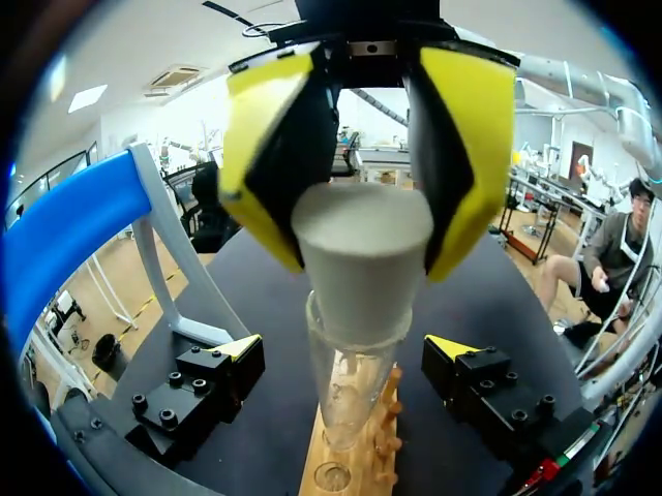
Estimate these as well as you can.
Prompt: How far is pixel (289, 309) from where the picture was taken? I need it in mm. Format: JSON
Response: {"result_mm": 326}

Prompt: Which object lies further away from the lens, pixel (490, 314) or pixel (190, 216)? Format: JSON
Response: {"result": "pixel (190, 216)"}

Prompt: nearer the camera? pixel (386, 97) or pixel (157, 190)
Format: JSON
Response: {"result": "pixel (157, 190)"}

Prompt: How far is pixel (389, 143) located from pixel (190, 216)? I need it in mm. Format: JSON
Response: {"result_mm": 3203}

Prompt: Is it more than 400 mm from the camera to pixel (218, 217)? Format: JSON
Response: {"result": true}

Prompt: Tell me how far it is between pixel (490, 314) and pixel (218, 217). I need it in mm. Format: JSON
Response: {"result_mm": 1233}

Prompt: From pixel (289, 309), how far is pixel (157, 190)? I need it in mm. Format: JSON
Response: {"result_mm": 248}

